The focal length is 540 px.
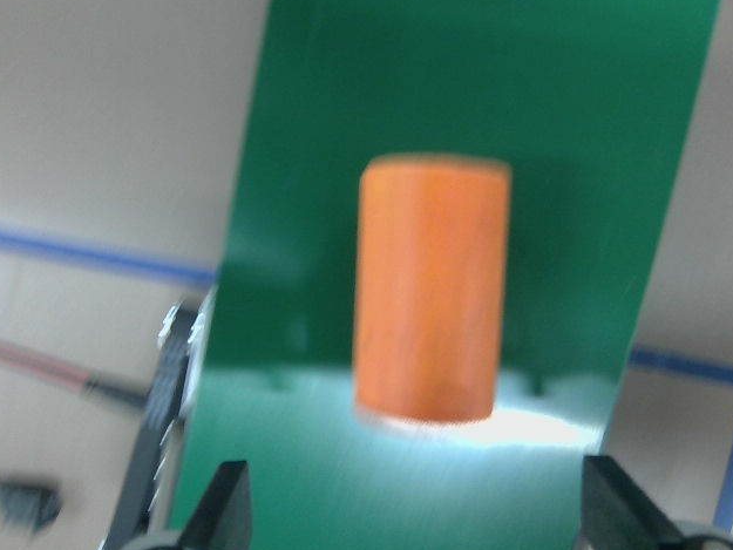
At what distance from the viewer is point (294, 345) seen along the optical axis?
0.717 feet

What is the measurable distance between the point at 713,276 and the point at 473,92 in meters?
0.163

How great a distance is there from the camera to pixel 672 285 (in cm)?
27.2

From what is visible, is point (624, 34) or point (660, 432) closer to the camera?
point (624, 34)

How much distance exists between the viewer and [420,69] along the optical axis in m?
0.207

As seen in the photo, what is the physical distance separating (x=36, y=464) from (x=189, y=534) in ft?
0.874

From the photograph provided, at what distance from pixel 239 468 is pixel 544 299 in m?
0.129

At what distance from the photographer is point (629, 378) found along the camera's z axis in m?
0.280

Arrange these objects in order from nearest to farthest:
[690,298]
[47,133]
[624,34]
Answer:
[624,34], [690,298], [47,133]

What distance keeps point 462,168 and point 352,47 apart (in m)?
0.071

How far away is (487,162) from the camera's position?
0.207 meters

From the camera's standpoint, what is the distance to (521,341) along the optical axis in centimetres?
21.1

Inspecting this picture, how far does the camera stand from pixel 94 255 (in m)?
0.303

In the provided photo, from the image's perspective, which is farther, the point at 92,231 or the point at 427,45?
the point at 92,231

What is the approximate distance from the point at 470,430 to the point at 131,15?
10.64 inches

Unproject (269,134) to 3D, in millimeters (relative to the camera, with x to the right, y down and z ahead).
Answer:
(-38, -55, 212)

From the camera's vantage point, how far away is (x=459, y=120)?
207 millimetres

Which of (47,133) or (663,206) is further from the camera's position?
(47,133)

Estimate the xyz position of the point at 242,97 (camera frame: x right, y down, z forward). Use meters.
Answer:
(-0.066, -0.094, 0.288)

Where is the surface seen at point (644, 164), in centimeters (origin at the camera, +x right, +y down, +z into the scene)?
(10.3, -4.1, 20.1)

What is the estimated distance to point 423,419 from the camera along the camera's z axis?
0.576 ft

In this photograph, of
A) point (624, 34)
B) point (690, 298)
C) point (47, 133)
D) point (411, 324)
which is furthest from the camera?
point (47, 133)

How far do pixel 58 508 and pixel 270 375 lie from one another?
0.198 metres
